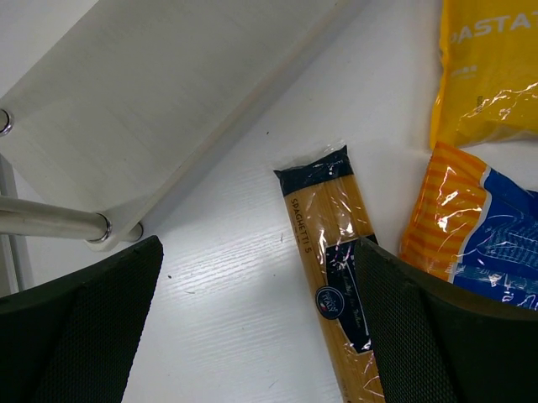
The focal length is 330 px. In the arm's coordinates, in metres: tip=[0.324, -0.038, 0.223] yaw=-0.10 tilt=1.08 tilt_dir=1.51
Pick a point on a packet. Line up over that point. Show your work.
Packet: at (332, 253)
Spot straight below the gripper: (281, 258)
Offset right in the picture ≈ 0.052 m
Offset up in the picture ≈ 0.003 m
Picture right, in the arm's axes = (cos(yaw), sin(yaw)) = (cos(-0.10), sin(-0.10)) = (0.995, -0.100)
Picture up, in the arm's axes = (-sin(yaw), cos(yaw)) = (0.100, 0.995)
Move = offset right × picture right + offset up × picture up = 0.052 × (0.995, -0.100) + 0.003 × (0.100, 0.995) = (0.052, -0.002) m
New position = tip + move = (0.324, -0.038) + (0.052, -0.002) = (0.376, -0.040) m
Length of the move = √(0.052² + (-0.002)²) = 0.052 m
Lined up already (within 0.02 m)? 0.052 ≥ 0.02, so no
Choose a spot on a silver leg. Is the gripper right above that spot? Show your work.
Silver leg: at (50, 220)
Spot straight below the gripper: (281, 258)
Offset right in the picture ≈ -0.162 m
Offset up in the picture ≈ 0.022 m
Picture right, in the arm's axes = (cos(yaw), sin(yaw)) = (cos(-0.10), sin(-0.10)) = (0.995, -0.100)
Picture up, in the arm's axes = (-sin(yaw), cos(yaw)) = (0.100, 0.995)
Move = offset right × picture right + offset up × picture up = -0.162 × (0.995, -0.100) + 0.022 × (0.100, 0.995) = (-0.159, 0.038) m
New position = tip + move = (0.324, -0.038) + (-0.159, 0.038) = (0.165, 0.000) m
Length of the move = √((-0.159)² + 0.038²) = 0.163 m
Lined up (within 0.02 m)? 0.163 ≥ 0.02, so no
